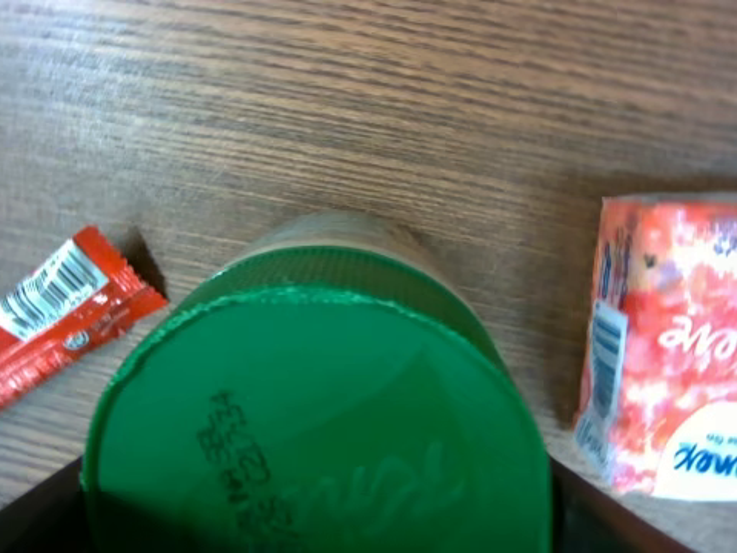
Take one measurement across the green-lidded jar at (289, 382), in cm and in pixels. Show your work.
Actual span ≈ 5.1 cm
Edges: (112, 382), (510, 382)
Span in pixels = 510 - 112 = 398 px
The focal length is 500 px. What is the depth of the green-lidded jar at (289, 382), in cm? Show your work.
Distance = focal length × actual span / span in pixels = 500 × 5.1 / 398 = 6.4 cm
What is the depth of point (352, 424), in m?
0.064
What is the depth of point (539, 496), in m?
0.065
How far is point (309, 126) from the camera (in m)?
0.139
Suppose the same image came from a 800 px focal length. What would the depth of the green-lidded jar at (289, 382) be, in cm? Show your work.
Distance = focal length × actual span / span in pixels = 800 × 5.1 / 398 = 10.3 cm
